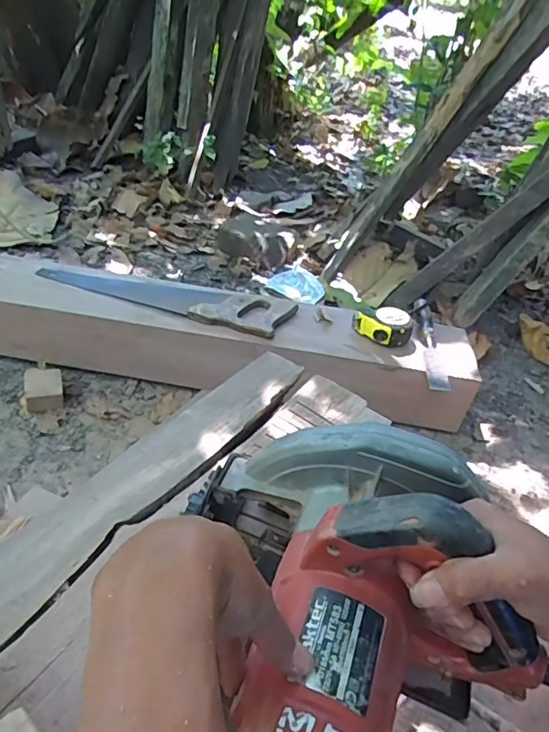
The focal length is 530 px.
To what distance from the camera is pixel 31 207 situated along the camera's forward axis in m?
1.63

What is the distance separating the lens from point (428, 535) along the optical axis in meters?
0.30

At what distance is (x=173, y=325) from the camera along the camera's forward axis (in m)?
0.99

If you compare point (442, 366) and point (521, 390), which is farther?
point (521, 390)

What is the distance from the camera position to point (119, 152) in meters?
2.06

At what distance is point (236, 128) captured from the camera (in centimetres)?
196.3

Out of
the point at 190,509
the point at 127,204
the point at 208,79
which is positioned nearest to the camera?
the point at 190,509

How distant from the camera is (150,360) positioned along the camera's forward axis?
1.03 metres

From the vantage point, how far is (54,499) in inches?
24.82

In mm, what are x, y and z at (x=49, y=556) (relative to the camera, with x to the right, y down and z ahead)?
(-173, 147, 408)

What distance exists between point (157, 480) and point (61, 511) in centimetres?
8.3

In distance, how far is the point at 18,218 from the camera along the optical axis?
1572mm

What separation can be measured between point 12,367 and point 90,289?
0.23 m

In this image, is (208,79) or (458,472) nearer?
(458,472)

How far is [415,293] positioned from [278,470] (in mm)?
970

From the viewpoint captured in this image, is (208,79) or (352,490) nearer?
(352,490)

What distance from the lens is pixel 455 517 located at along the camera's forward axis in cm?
30.4

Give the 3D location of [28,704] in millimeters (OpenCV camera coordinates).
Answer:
(-155, 212, 333)

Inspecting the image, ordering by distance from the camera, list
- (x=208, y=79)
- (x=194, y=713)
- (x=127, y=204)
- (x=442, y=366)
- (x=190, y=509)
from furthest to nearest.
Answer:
(x=208, y=79) > (x=127, y=204) > (x=442, y=366) > (x=190, y=509) > (x=194, y=713)

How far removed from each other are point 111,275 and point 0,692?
87.8 cm

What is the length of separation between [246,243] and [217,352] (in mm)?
577

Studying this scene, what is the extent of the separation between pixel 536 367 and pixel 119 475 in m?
1.06

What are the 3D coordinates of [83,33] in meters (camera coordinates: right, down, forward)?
(-0.776, -1.350, 2.155)
